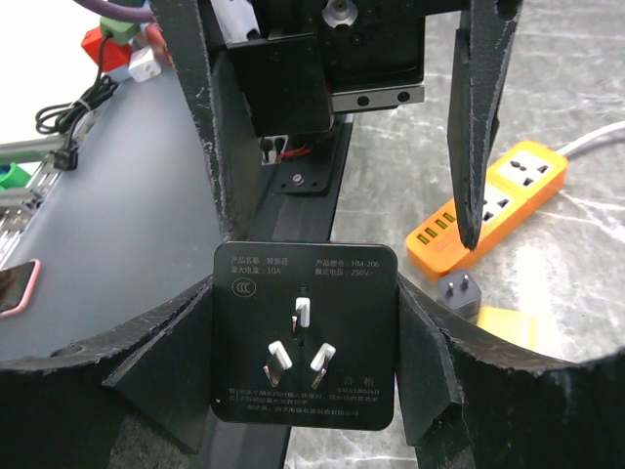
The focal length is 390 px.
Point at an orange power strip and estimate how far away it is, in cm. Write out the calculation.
Position in the image: (528, 175)
Opposite edges: (419, 267), (556, 152)
Apparent size = sqrt((556 - 419)^2 + (267 - 152)^2) = 179 px
Physical size: about 16.3 cm
Depth = focal length * physical size / apparent size = 390 * 16.3 / 179 = 35.5 cm
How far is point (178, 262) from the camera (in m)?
0.460
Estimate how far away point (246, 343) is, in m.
0.122
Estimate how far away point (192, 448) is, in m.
0.108
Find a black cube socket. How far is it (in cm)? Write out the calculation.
Position in the image: (303, 347)
Opposite edges: (212, 331), (396, 338)
Apparent size = sqrt((396 - 212)^2 + (338 - 331)^2) = 184 px
Physical size: about 5.9 cm
Depth = focal length * physical size / apparent size = 390 * 5.9 / 184 = 12.5 cm
